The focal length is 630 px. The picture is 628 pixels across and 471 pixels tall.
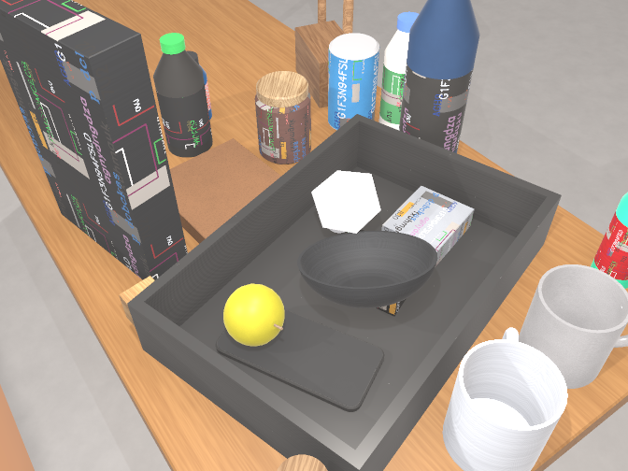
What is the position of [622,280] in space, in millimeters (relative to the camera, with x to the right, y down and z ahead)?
(323, 47, 677)

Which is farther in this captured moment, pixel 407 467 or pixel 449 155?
pixel 449 155

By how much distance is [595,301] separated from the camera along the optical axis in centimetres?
60.8

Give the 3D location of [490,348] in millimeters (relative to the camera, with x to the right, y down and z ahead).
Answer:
(146, 94, 532)

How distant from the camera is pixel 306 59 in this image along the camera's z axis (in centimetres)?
93.6

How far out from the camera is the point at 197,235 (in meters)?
0.727

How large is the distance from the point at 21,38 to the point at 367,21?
2014 mm

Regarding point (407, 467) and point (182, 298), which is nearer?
point (407, 467)

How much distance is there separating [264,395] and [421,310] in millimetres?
222

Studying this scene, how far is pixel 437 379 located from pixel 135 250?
332mm

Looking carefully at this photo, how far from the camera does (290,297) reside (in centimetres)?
67.6

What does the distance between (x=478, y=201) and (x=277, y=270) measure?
9.73 inches

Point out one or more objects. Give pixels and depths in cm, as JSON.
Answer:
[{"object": "bowl", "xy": [367, 267], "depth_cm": 66.4}, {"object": "block", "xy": [347, 201], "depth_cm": 65.0}, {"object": "mug", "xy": [507, 398], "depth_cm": 57.9}, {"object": "bottle", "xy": [182, 99], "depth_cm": 78.9}]

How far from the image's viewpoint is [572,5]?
97.41 inches

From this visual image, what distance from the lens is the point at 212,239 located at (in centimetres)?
63.7

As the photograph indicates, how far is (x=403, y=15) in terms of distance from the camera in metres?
0.800

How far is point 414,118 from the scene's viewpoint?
754 millimetres
